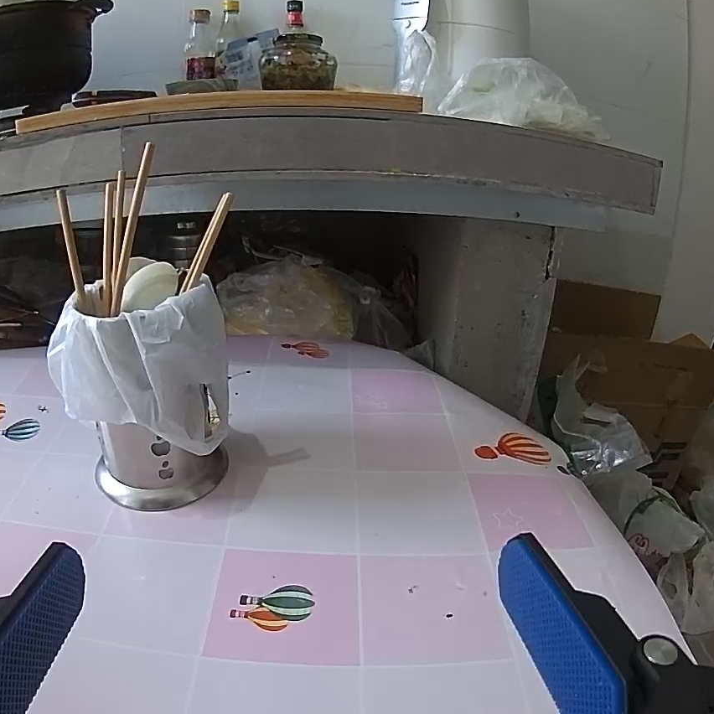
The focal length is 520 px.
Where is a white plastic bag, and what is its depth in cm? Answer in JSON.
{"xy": [156, 369], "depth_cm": 34.0}
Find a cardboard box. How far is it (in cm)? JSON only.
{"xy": [663, 388], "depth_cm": 83.5}
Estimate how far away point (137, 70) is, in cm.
88.3
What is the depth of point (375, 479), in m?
0.440
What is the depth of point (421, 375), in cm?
60.3
